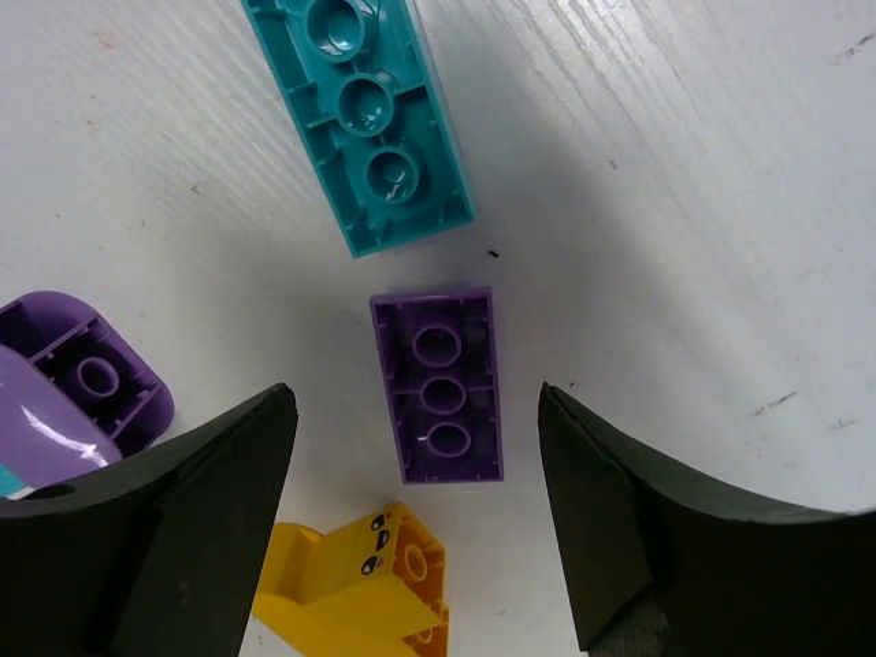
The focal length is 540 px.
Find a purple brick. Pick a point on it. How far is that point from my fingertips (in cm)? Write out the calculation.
Where the fingertips would meet: at (415, 396), depth ≈ 14.9 cm
Purple brick: at (435, 348), depth ≈ 14.6 cm
Forward = object depth - fingertip depth = 14.6 - 14.9 = -0.3 cm
Right of the fingertips ≈ 0.6 cm
Down from the fingertips ≈ -1.3 cm
Distance = sqrt(forward^2 + right^2 + down^2) = sqrt((-0.3)^2 + 0.6^2 + (-1.3)^2) = 1.5 cm
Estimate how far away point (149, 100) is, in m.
0.14
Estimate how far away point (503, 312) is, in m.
0.16
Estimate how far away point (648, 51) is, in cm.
12.6
